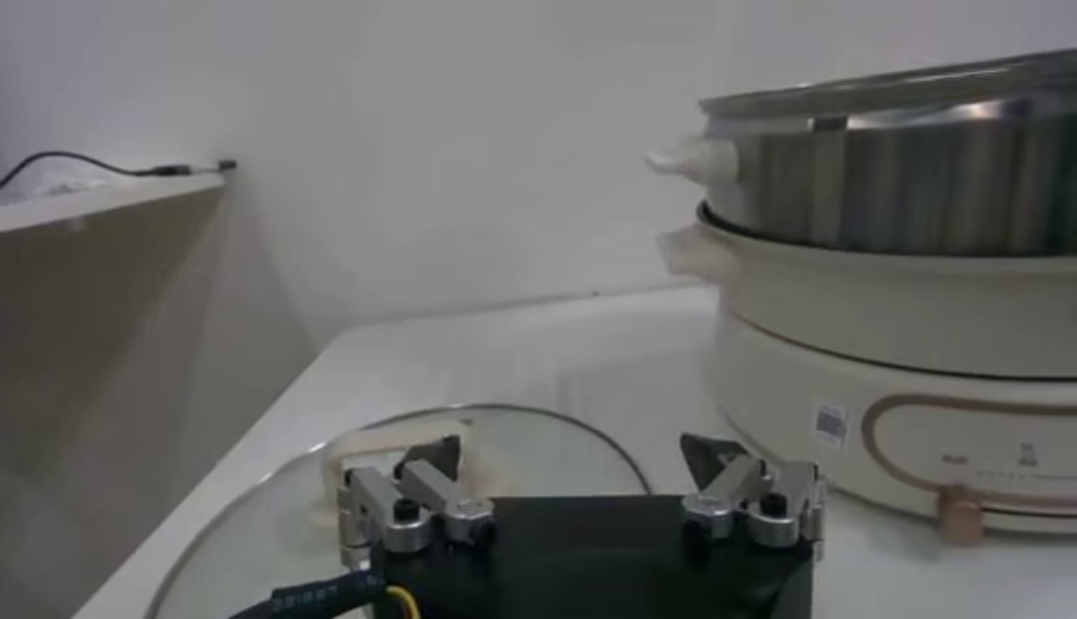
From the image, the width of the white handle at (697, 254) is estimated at 0.03 m.
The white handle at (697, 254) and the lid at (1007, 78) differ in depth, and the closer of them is the lid.
